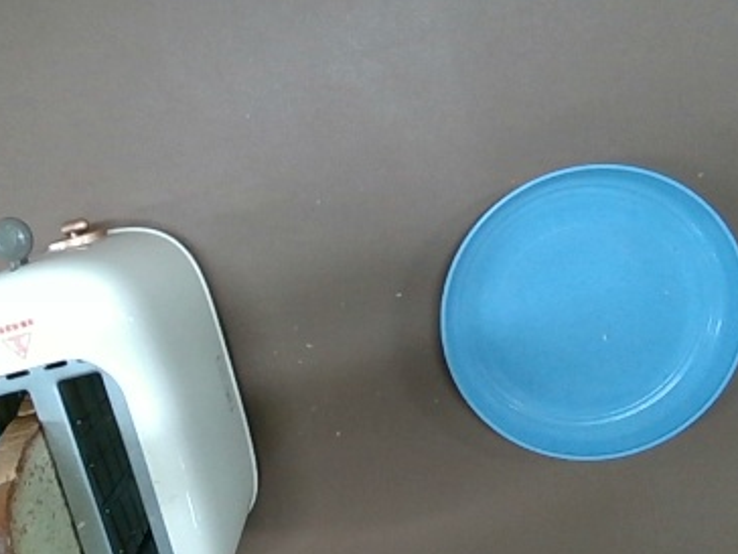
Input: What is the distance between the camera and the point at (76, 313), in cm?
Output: approx. 38.8 cm
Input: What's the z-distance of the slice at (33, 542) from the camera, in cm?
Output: approx. 35.6 cm
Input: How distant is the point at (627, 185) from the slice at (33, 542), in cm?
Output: approx. 41.5 cm
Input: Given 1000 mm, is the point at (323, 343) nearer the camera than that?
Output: yes
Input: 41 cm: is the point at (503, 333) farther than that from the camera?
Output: yes
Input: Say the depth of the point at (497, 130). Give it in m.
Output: approx. 0.538 m
